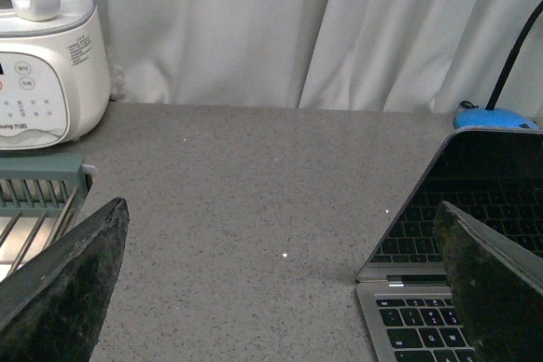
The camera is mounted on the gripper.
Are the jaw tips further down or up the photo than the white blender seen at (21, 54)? The jaw tips are further down in the photo.
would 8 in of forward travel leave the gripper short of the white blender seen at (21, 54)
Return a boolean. True
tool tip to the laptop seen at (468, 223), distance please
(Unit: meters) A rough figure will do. roughly 0.04 m
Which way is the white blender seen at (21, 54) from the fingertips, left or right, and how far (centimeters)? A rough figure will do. 26 cm left to line up with the white blender seen at (21, 54).
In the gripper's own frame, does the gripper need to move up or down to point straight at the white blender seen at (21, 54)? For pointing at the white blender seen at (21, 54), the required vertical shift in gripper coordinates is down.
